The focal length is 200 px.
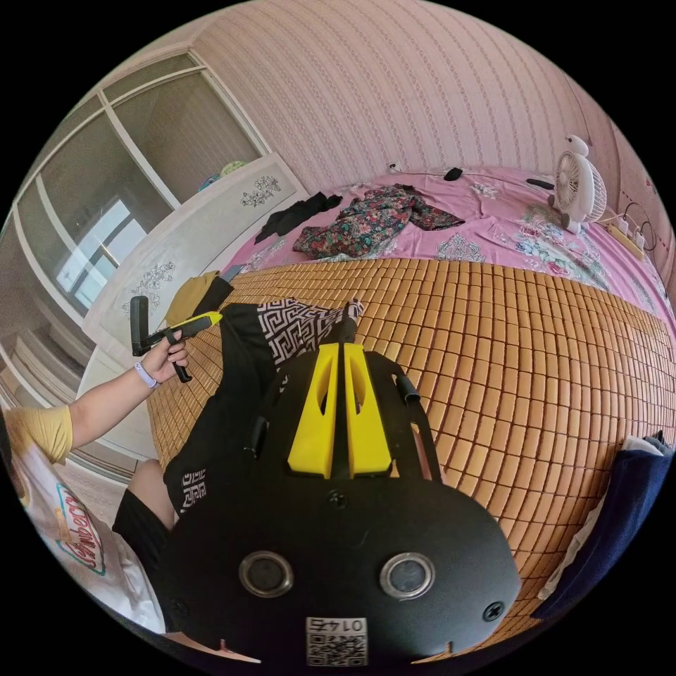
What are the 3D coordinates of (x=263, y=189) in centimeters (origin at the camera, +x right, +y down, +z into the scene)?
(-53.8, -111.6, 109.6)

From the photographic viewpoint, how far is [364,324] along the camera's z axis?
0.358 metres

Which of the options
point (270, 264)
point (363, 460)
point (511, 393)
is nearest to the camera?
point (363, 460)

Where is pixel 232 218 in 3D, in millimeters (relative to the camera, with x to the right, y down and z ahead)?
(-680, -815, 1017)

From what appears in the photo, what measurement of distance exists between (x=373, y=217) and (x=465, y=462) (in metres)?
0.588

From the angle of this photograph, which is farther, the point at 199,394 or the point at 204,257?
the point at 204,257

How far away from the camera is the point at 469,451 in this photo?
0.598 feet

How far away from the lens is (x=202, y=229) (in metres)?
0.899

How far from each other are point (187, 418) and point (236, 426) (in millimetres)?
235

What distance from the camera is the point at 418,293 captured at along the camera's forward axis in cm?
35.0

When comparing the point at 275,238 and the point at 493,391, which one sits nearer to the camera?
the point at 493,391

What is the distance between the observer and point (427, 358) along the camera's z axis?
27.2 centimetres

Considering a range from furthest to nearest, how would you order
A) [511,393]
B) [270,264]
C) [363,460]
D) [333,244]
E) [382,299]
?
[270,264] → [333,244] → [382,299] → [511,393] → [363,460]

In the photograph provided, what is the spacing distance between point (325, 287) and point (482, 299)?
1.158 ft

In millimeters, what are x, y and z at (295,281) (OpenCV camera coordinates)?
(-129, -192, 571)

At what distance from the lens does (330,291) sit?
18.32 inches

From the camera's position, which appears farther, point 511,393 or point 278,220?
point 278,220

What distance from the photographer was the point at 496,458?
16.2 cm

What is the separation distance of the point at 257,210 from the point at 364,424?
5.039ft

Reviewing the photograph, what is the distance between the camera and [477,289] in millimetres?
295

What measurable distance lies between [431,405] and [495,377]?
97mm

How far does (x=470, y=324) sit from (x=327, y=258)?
447 millimetres

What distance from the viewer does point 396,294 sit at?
36.9cm
